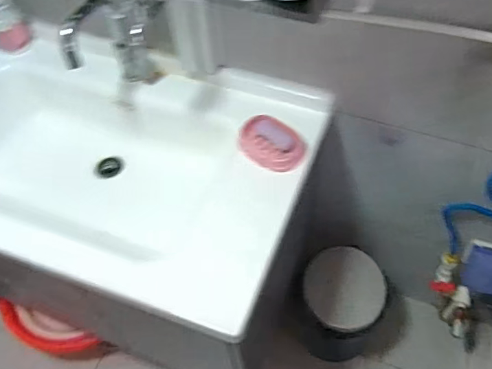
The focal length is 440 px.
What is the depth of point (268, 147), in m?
0.849
